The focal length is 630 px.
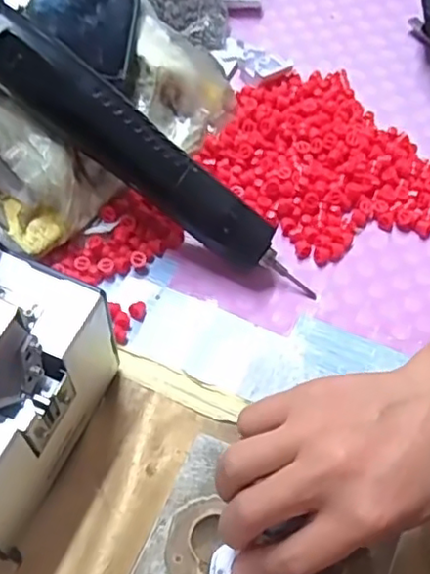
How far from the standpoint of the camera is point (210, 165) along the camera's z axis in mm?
456

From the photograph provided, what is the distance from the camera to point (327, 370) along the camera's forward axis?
1.217ft

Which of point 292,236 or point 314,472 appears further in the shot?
point 292,236

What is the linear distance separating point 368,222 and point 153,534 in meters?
0.25

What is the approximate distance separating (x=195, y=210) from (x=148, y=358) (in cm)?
9.1

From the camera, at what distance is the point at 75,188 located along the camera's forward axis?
1.318 ft

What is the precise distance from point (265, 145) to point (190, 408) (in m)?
0.20

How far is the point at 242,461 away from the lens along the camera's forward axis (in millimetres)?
240

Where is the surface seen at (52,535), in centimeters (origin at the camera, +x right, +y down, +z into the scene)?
(-8.6, 12.9, 30.8)

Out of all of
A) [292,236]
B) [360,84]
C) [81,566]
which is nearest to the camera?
[81,566]

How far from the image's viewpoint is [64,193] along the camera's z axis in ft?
1.30

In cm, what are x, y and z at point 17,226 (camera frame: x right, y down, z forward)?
(-11.9, -3.3, 39.7)

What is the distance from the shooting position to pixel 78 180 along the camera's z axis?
411mm

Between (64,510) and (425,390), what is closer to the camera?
(425,390)

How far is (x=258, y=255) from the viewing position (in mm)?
395

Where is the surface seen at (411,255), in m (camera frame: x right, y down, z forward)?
(0.127, -0.017, 0.418)

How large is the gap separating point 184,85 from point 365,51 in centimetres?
16.7

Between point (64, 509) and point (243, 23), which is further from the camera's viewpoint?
point (243, 23)

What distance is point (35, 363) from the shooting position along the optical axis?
0.28 meters

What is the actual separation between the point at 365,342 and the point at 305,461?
0.16 metres

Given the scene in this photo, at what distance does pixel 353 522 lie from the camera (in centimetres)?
22.0

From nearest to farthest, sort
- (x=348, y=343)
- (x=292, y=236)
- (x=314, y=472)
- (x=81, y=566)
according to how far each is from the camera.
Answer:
(x=314, y=472)
(x=81, y=566)
(x=348, y=343)
(x=292, y=236)

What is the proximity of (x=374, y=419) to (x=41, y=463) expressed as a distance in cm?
17.5
